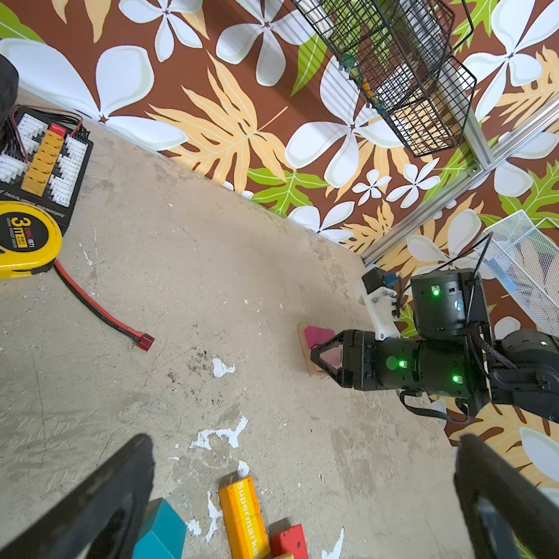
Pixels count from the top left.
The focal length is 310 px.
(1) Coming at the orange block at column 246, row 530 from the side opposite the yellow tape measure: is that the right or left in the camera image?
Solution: right
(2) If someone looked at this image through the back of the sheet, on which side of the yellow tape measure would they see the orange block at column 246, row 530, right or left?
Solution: left
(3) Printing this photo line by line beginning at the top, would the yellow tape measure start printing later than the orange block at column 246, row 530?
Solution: no
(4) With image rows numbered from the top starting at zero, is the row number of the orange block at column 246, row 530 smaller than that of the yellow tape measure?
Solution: no
